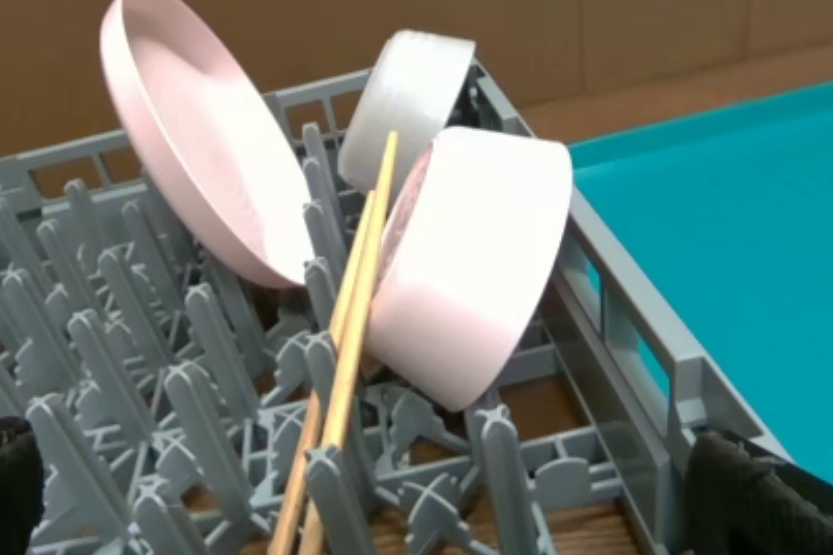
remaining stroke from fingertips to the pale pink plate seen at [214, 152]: 29.2 cm
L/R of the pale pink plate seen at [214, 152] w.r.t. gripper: Left
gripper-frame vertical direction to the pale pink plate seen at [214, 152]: Down
